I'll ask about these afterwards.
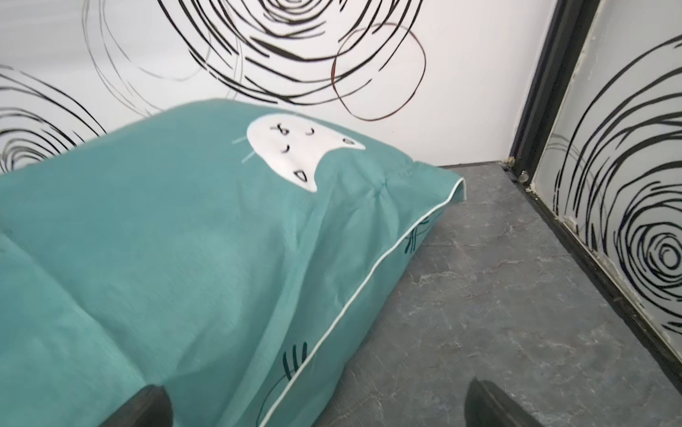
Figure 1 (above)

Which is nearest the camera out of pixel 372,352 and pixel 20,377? Pixel 20,377 is closest.
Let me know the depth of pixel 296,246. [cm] Roughly 20.4 cm.
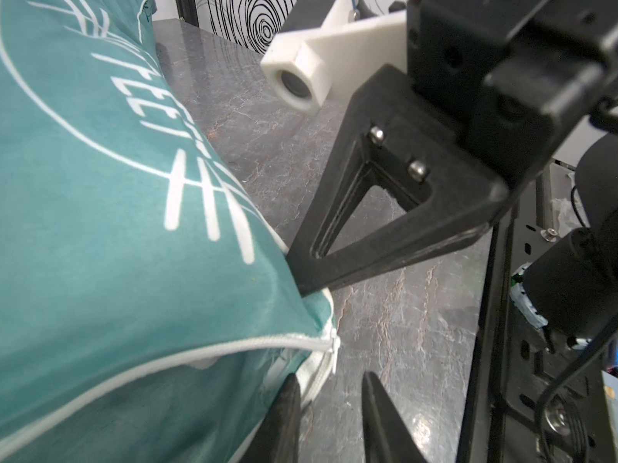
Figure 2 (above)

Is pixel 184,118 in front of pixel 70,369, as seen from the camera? No
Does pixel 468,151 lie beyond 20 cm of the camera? No
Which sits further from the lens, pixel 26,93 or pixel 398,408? Pixel 398,408 is more distant.
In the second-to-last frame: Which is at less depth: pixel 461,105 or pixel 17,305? It's pixel 17,305.
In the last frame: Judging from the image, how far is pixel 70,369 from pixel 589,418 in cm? About 26.1 cm, straight-line.
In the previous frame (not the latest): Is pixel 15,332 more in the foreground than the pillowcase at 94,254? Yes
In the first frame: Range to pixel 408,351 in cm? It's roughly 28.1 cm from the lens.
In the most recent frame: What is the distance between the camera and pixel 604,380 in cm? Pixel 604,380 sits about 16.3 cm away.
